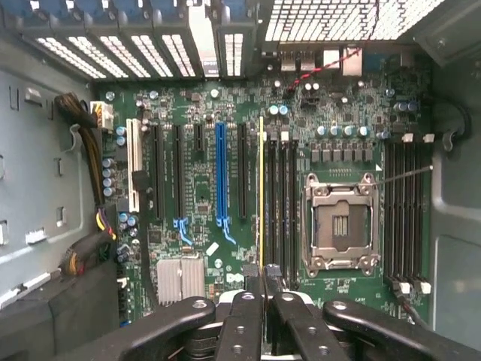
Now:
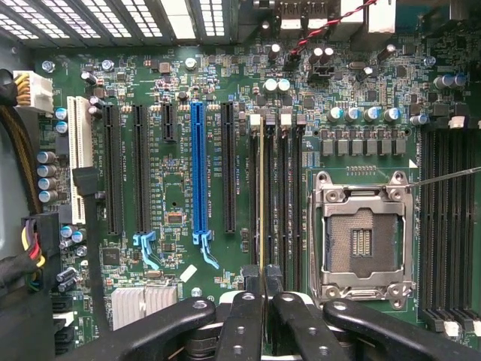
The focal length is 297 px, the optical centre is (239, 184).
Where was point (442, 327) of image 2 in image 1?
[398, 286]
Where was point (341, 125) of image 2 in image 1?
[325, 139]
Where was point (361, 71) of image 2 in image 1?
[340, 100]
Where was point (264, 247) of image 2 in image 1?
[268, 229]
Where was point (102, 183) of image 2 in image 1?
[150, 181]
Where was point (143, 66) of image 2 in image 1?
[179, 95]
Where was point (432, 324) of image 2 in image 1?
[391, 285]
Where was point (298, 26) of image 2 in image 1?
[293, 68]
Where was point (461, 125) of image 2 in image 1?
[411, 140]
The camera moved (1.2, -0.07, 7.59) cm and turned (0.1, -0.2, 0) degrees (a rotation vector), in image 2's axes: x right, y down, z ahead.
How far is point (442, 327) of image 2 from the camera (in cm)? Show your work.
Same point in image 1: (398, 286)
Lens distortion: small
Without the rotation = (398, 286) rotated by (-0.1, 0.2, 0) degrees = (399, 287)
Disparity in x = 399 - 442 = -43 px
Pixels from centre = 399 - 239 = 160 px
Depth = (focal length * move right - pixels from centre * move ahead) / disparity = (297 * 1.2 - 160 * 7.59) / (-43) = (356.4 - 1214.4) / (-43) = -858 / (-43) = 20.0 cm
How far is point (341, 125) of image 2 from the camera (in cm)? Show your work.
Same point in image 1: (325, 139)
Lens distortion: small
Without the rotation = (325, 139) rotated by (-0.1, 0.2, 0) degrees = (326, 139)
Disparity in x = 326 - 341 = -15 px
Pixels from centre = 326 - 239 = 87 px
Depth = (focal length * move right - pixels from centre * move ahead) / disparity = (297 * 1.2 - 87 * 7.59) / (-15) = (356.4 - 660.33) / (-15) = -303.93 / (-15) = 20.3 cm
